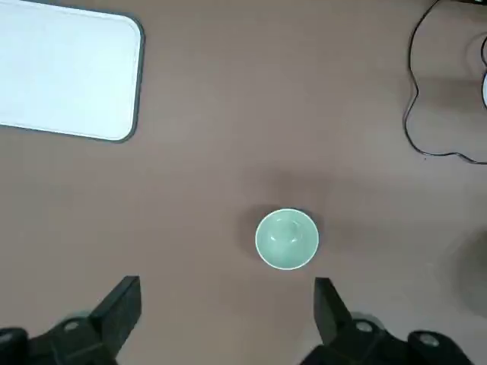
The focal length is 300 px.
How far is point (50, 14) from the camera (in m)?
0.563
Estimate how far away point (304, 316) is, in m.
0.637
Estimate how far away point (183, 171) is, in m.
0.603
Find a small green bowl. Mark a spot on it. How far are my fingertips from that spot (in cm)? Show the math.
Where the fingertips would meet: pixel (229, 282), depth: about 15.6 cm
Small green bowl: pixel (287, 239), depth: about 59.8 cm
Forward = object depth - fingertip depth = 59.8 - 15.6 = 44.2 cm
Right of the fingertips: about 9.4 cm
Down from the fingertips: about 5.6 cm
Total distance = sqrt(forward^2 + right^2 + down^2) = sqrt(44.2^2 + 9.4^2 + 5.6^2) = 45.5 cm
